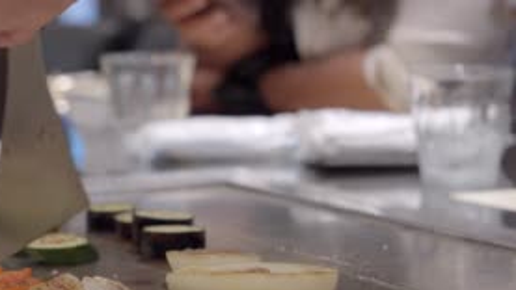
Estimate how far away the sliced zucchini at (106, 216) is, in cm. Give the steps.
Opposite edges: (86, 213), (132, 209)
Physical size ≈ 3.0 cm
Size in the image = √((132 − 86)² + (213 − 209)²) = 46 px
Focal length ≈ 2160 px
Distance from the camera = focal length × physical size ÷ size in the image = 2160 × 3.0 ÷ 46 = 140.9 cm
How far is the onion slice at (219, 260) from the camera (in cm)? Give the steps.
Opposite edges: (166, 262), (255, 253)
Physical size ≈ 5.0 cm
Size in the image = √((255 − 166)² + (262 − 253)²) = 89 px
Distance from the camera = focal length × physical size ÷ size in the image = 2160 × 5.0 ÷ 89 = 121.3 cm
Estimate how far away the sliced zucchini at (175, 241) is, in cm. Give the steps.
Opposite edges: (140, 242), (205, 242)
Physical size ≈ 4.0 cm
Size in the image = 205 − 140 = 65 px
Distance from the camera = focal length × physical size ÷ size in the image = 2160 × 4.0 ÷ 65 = 132.9 cm
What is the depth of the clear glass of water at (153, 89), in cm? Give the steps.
Opposite edges: (101, 68), (194, 68)
Physical size ≈ 8.2 cm
Size in the image = 194 − 101 = 93 px
Distance from the camera = focal length × physical size ÷ size in the image = 2160 × 8.2 ÷ 93 = 190.5 cm
